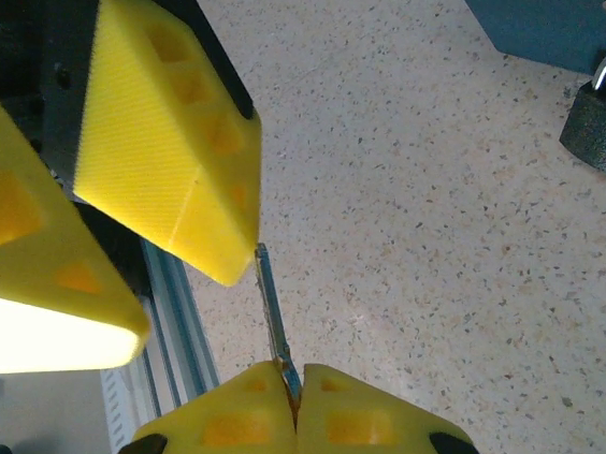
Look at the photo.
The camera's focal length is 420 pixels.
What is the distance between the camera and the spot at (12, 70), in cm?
10.2 centimeters.
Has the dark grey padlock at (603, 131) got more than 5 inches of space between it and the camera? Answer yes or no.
Yes.
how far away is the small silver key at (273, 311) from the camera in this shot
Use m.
0.093 meters.
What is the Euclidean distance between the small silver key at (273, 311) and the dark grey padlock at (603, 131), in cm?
15.3 centimeters.
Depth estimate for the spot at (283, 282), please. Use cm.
29.1 centimeters.
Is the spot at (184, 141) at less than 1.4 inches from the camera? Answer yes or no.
No.
